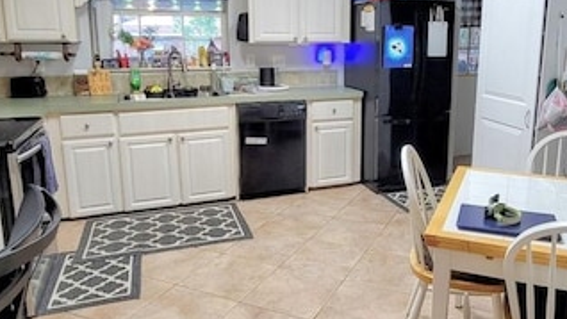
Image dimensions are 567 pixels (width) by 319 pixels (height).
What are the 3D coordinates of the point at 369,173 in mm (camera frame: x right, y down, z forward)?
(815, 114, 4063)

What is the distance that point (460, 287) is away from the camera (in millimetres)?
1714

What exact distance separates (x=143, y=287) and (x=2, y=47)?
2351 mm

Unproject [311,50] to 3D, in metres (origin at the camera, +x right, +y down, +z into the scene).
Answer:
(0.29, -1.09, 4.32)

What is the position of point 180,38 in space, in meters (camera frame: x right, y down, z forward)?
(-0.91, -1.13, 4.10)

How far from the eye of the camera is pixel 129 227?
342cm

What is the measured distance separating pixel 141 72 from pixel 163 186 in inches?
41.1

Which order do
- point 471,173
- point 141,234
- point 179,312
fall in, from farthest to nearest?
1. point 141,234
2. point 179,312
3. point 471,173

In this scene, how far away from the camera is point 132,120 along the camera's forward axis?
11.3 ft

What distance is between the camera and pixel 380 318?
90.1 inches

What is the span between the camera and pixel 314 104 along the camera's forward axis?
3.83 m

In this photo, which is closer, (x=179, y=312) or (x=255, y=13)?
(x=179, y=312)

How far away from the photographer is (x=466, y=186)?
73.9 inches

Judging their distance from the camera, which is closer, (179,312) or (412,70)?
(179,312)

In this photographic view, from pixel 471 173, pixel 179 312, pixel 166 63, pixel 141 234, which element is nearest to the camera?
pixel 471 173

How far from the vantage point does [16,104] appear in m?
3.43

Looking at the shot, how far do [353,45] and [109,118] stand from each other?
2.23 m

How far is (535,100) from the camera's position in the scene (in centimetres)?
244

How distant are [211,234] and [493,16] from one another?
7.95ft

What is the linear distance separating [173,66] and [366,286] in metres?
2.56

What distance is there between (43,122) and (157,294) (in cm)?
147

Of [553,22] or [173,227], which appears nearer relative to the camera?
[553,22]

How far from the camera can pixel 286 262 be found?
9.37ft
